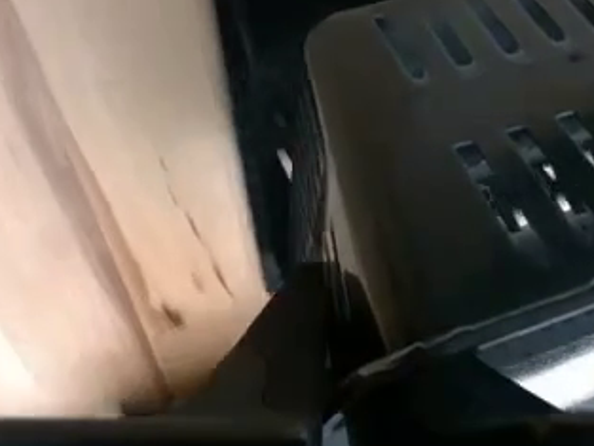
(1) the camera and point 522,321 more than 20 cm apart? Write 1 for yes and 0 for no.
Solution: 0
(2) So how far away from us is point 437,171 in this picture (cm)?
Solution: 8.5
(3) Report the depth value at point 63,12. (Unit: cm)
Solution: 15.2
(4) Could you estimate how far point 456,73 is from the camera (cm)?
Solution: 9.4
